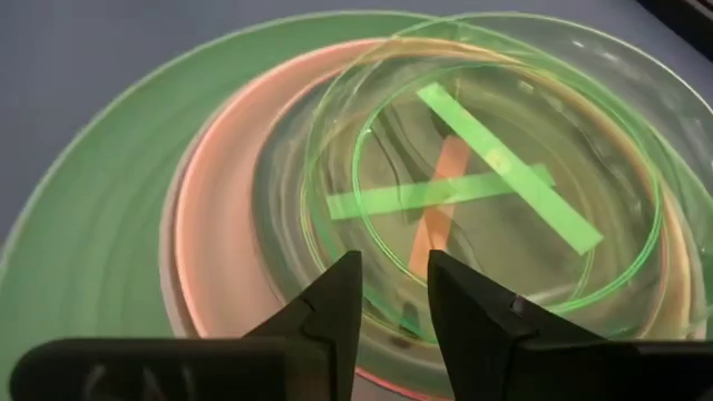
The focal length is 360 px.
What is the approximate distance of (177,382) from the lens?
0.04 meters

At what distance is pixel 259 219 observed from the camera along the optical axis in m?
0.14

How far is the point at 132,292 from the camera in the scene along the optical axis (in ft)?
0.44

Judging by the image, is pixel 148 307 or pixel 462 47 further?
pixel 462 47

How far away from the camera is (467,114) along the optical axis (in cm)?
17.4

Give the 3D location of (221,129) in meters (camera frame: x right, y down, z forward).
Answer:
(-0.055, -0.030, 0.146)

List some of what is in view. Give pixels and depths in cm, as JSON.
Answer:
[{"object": "light green plate", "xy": [100, 245], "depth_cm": 13.6}]

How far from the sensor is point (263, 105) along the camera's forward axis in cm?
15.8

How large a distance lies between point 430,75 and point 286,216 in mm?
101

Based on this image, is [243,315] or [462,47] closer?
[243,315]

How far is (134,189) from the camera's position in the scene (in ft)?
0.49

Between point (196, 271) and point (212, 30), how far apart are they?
8.68 inches

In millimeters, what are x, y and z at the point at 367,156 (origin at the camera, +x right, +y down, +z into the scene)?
(4, -21, 160)

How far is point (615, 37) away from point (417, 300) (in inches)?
10.40

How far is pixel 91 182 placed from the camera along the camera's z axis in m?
0.14

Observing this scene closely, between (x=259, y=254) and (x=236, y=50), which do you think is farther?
(x=236, y=50)

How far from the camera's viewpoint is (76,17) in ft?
0.92

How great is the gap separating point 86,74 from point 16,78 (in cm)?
4.7
